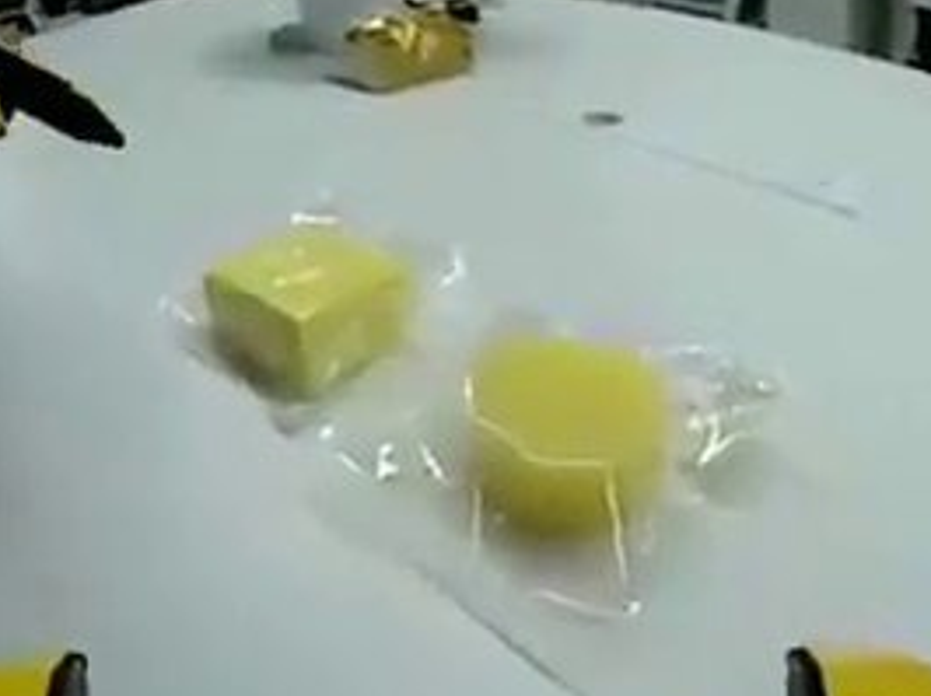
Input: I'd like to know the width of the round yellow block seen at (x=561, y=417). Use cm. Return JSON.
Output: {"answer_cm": 6.9}
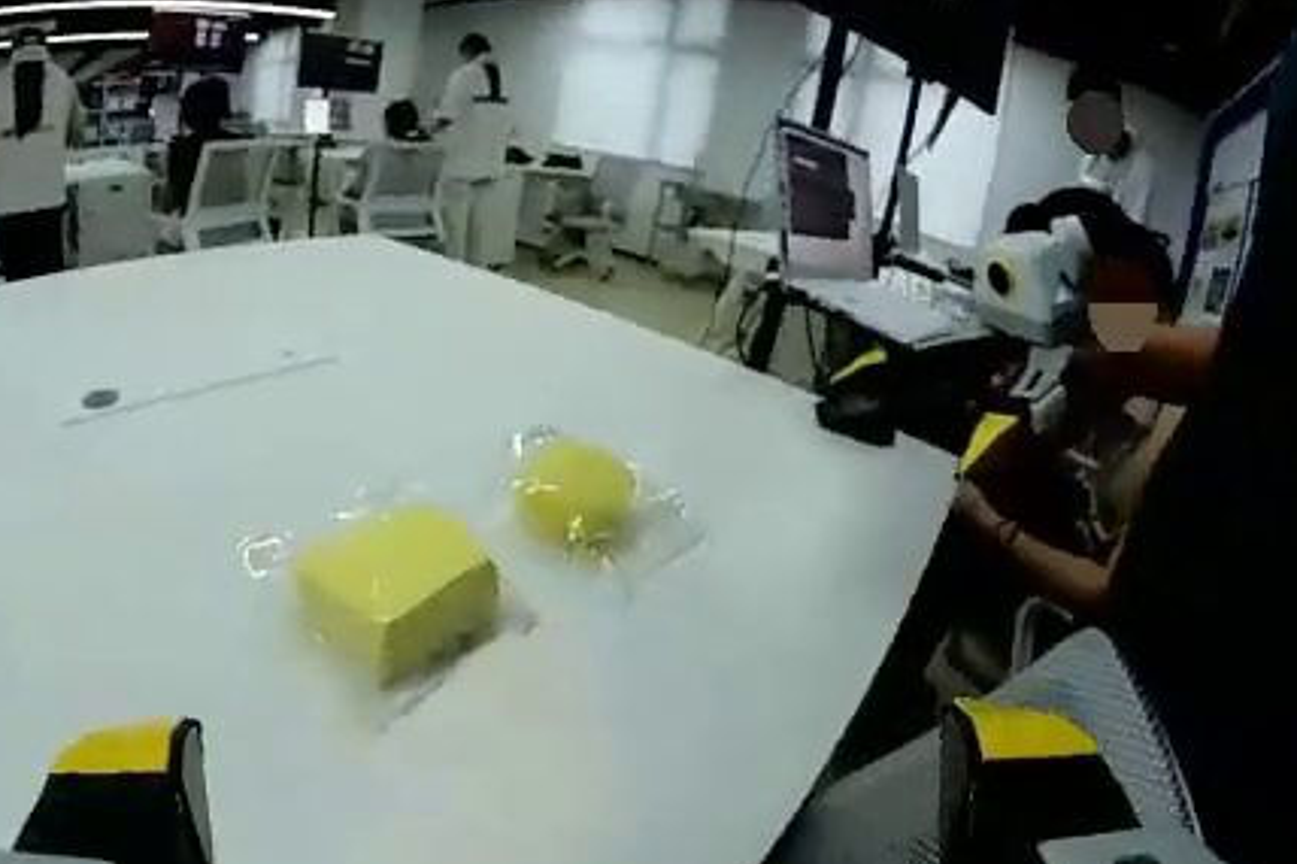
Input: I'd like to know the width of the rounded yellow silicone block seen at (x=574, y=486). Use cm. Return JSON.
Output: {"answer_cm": 7.8}
